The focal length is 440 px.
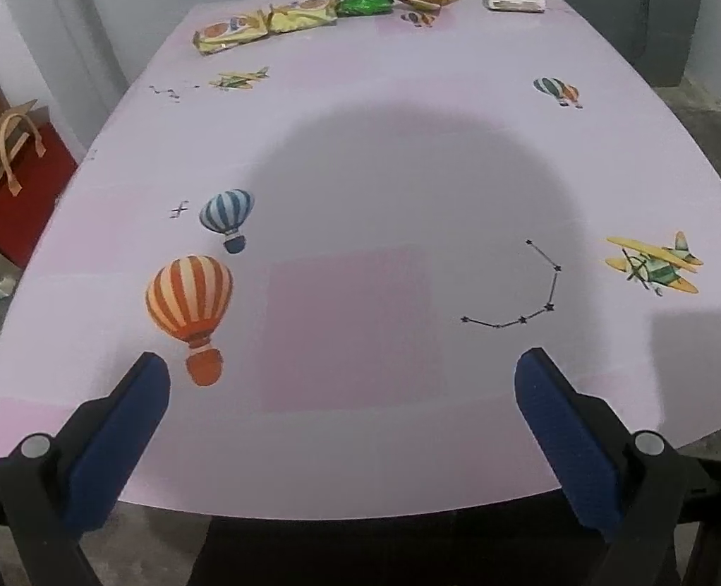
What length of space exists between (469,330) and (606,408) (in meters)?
0.14

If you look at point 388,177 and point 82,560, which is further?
point 388,177

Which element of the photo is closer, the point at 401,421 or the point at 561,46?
the point at 401,421

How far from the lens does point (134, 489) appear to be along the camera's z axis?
19.4 cm

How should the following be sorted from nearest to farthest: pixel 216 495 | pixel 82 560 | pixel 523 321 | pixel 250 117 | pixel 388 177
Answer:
pixel 82 560, pixel 216 495, pixel 523 321, pixel 388 177, pixel 250 117

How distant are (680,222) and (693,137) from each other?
109.3cm

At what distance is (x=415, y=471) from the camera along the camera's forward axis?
19.0 centimetres

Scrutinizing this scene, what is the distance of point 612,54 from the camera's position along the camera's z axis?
370mm

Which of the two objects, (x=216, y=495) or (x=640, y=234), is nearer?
(x=216, y=495)

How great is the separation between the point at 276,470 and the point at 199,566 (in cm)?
10.7

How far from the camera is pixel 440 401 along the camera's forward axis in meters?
0.21

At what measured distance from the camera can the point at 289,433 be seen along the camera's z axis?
0.21 m

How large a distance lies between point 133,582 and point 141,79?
80.7cm

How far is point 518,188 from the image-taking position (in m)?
0.28

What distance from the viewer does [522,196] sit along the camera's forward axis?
0.891 ft

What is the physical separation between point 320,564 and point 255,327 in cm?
14.0

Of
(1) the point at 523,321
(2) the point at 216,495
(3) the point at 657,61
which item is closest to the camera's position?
(2) the point at 216,495

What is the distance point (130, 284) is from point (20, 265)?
1.02 metres

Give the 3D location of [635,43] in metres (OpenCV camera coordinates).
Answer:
(0.814, -0.683, 0.910)

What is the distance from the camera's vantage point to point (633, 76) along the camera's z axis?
0.34 metres

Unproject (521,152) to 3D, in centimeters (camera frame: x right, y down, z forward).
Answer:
(12.1, -10.1, 29.5)

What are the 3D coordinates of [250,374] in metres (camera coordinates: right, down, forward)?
(-0.059, 0.045, 0.228)

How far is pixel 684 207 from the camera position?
24.6 cm
